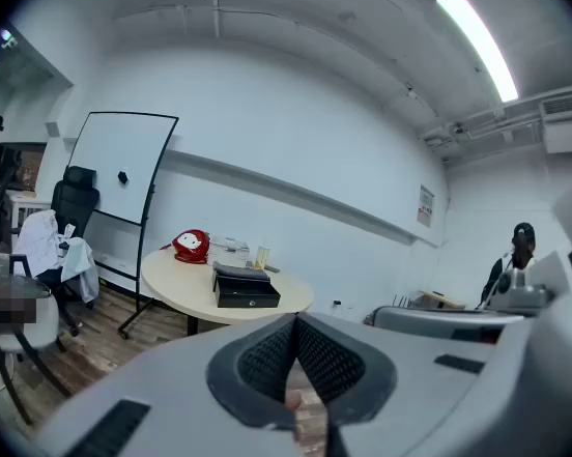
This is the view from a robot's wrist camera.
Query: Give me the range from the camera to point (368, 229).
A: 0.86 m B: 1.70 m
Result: B
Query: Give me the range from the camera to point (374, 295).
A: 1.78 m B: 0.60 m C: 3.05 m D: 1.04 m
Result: A
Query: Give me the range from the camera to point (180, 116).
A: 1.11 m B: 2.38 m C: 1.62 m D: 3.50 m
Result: A
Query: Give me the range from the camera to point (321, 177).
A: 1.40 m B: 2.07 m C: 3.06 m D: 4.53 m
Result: A
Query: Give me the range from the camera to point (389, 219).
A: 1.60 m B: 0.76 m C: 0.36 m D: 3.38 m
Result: A
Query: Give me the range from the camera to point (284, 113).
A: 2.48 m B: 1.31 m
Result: B
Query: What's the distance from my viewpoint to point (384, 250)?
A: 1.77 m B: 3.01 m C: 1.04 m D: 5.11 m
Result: A
